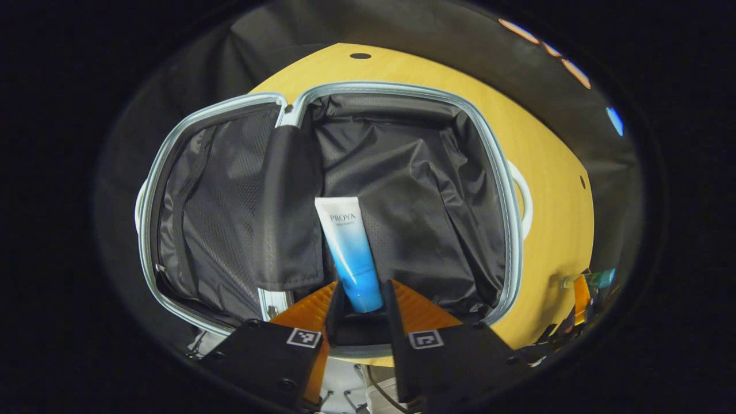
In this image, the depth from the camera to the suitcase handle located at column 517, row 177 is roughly 0.180 metres.
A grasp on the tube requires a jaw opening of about 0.036 metres.
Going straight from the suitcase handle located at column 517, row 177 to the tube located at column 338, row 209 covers 0.230 metres.
